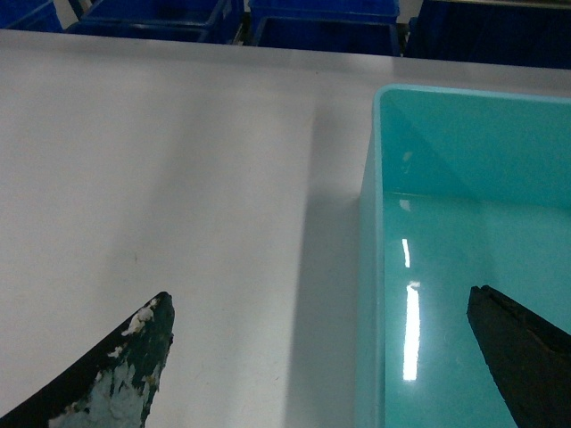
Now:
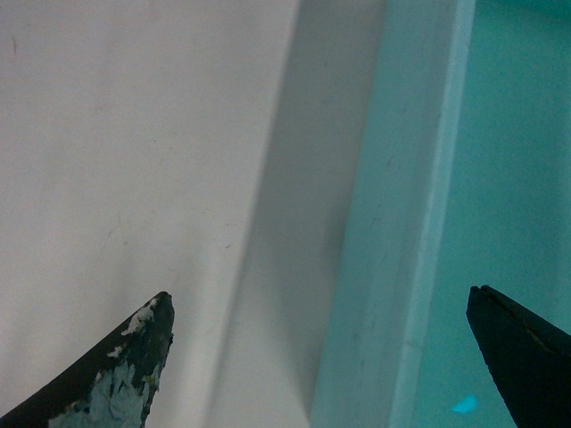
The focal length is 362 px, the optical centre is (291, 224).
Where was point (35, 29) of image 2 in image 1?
[144, 249]
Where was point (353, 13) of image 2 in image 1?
[338, 216]
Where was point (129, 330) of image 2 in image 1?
on the gripper
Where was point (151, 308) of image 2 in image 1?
on the gripper
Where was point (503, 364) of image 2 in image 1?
on the gripper
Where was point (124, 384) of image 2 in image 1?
on the gripper
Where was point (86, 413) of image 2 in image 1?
on the gripper
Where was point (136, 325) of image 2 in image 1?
on the gripper
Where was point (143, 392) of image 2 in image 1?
on the gripper
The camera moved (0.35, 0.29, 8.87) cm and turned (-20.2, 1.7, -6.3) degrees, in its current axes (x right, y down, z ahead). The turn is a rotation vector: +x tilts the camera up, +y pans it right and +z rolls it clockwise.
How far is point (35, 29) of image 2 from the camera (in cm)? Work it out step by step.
In image 1: (144, 249)
Lens distortion: small
Corrected for the turn = (144, 249) rotated by (20.2, -1.7, 6.3) degrees = (129, 100)
Parallax in x = 129 − 35 = 94 px
Pixels from centre = 129 − 291 = -162 px
Depth = (focal length × move right − pixels from centre × move ahead) / parallax = (362 × 0.35 − (-162) × 8.87) / 94 = (126.7 − (-1436.94)) / 94 = 1563.64 / 94 = 16.6 cm
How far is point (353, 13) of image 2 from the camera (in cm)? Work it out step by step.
In image 1: (338, 216)
Lens distortion: small
Corrected for the turn = (338, 216) rotated by (20.2, -1.7, 6.3) degrees = (338, 87)
Parallax in y = 87 − 13 = 74 px
Pixels from centre = 87 − 224 = -137 px
Depth = (focal length × move down − pixels from centre × move ahead) / parallax = (362 × 0.29 − (-137) × 8.87) / 74 = (104.98 − (-1215.19)) / 74 = 1320.17 / 74 = 17.8 cm
